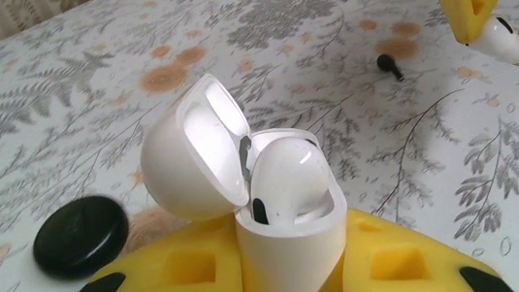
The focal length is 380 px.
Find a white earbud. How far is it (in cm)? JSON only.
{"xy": [502, 40], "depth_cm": 14.5}
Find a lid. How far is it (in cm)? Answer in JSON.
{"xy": [189, 158], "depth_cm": 6.2}
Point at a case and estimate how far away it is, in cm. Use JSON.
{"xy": [292, 264], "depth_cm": 6.4}
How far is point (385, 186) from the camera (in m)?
0.230
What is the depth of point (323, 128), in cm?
27.7
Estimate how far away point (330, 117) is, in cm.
28.6
